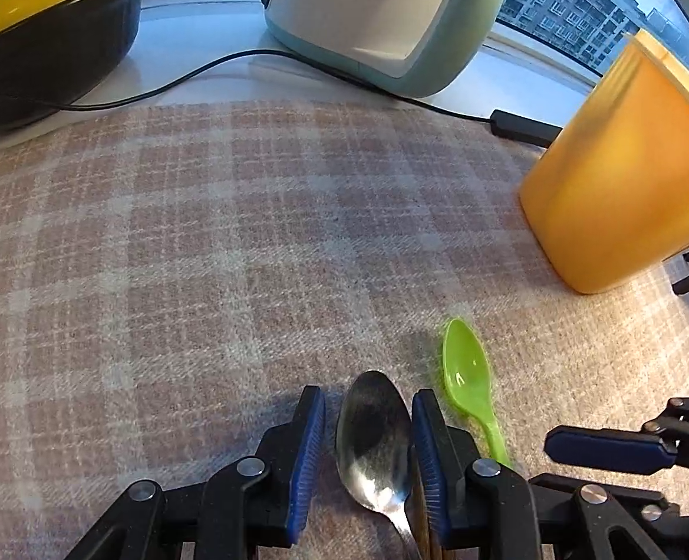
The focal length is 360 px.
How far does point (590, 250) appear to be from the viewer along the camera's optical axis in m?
0.169

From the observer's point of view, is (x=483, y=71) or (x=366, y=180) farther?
(x=483, y=71)

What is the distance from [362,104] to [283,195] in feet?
0.332

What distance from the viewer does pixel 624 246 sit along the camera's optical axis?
15.0 cm

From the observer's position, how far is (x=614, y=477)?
14.0cm

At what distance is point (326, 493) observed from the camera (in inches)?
4.31

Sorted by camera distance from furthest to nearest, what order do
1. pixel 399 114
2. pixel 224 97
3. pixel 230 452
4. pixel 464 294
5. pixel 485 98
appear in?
pixel 485 98, pixel 399 114, pixel 224 97, pixel 464 294, pixel 230 452

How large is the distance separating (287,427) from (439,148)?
192 millimetres

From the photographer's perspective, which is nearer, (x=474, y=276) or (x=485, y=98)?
(x=474, y=276)

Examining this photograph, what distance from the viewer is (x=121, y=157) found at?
0.491 feet

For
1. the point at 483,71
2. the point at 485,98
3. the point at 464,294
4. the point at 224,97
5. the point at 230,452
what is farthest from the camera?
the point at 483,71

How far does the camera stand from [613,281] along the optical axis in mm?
175

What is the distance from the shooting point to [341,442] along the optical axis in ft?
0.358

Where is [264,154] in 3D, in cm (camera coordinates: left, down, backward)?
(4.0, -6.3, -17.3)

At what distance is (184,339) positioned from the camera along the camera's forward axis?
0.398ft

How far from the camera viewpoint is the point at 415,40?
0.197 metres

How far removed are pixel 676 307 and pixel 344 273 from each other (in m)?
0.335

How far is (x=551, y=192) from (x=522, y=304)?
72mm

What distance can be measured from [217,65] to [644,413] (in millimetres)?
370

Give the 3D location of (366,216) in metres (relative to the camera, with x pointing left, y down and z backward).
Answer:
(-0.010, -0.030, -0.171)

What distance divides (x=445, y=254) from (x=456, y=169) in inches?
2.77

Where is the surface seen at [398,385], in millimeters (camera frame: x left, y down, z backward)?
(-21, 41, -136)

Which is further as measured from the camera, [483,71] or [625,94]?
[483,71]
